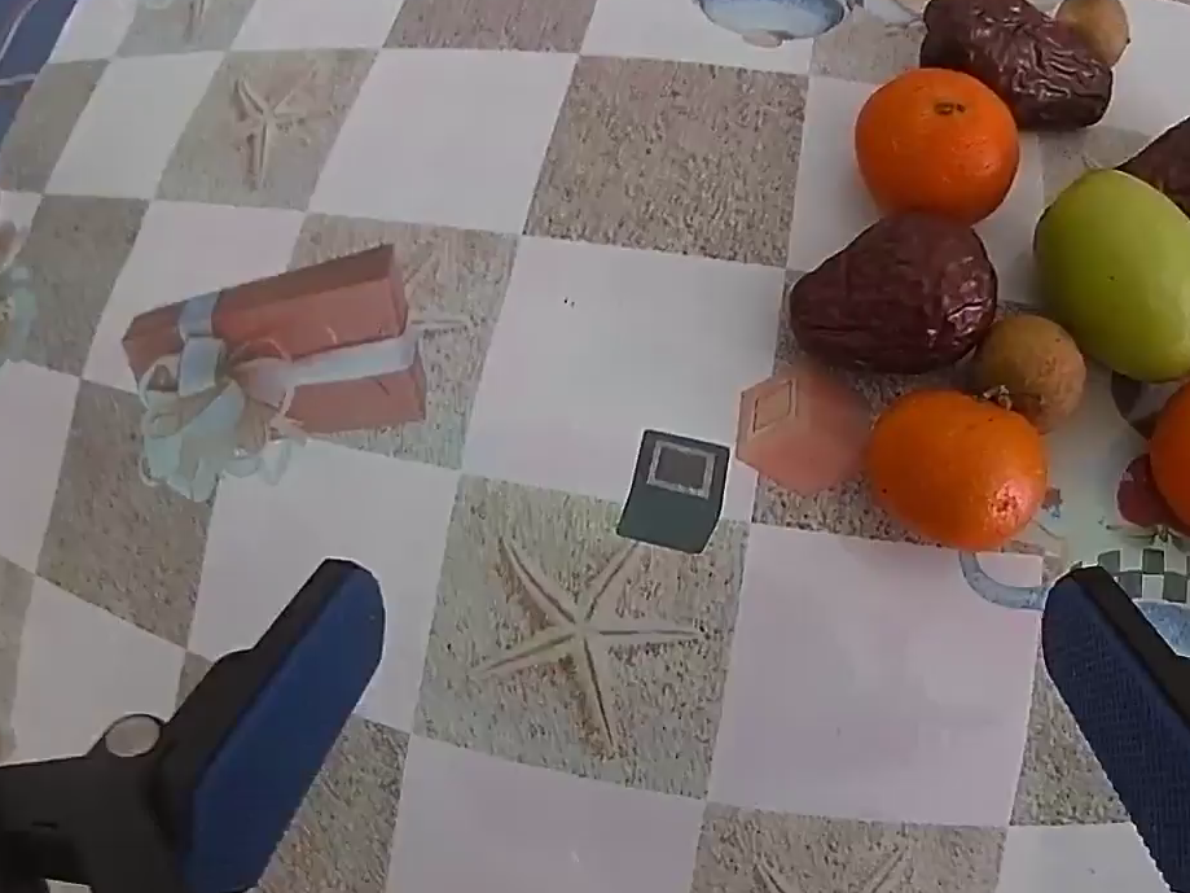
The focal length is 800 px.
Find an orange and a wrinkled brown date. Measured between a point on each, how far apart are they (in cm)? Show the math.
Orange: pixel (934, 136), depth: about 16.7 cm
Wrinkled brown date: pixel (904, 301), depth: about 15.7 cm
Gap in the image plane: about 3.8 cm
Depth gap = 16.7 - 15.7 = 1.0 cm
Distance = sqrt(gap in the image plane^2 + depth gap^2) = sqrt(3.8^2 + 1.0^2) = 3.9 cm
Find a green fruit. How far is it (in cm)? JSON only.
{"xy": [1128, 278], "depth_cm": 15.3}
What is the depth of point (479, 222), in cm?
19.8
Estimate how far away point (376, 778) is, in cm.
14.7
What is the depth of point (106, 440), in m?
0.177
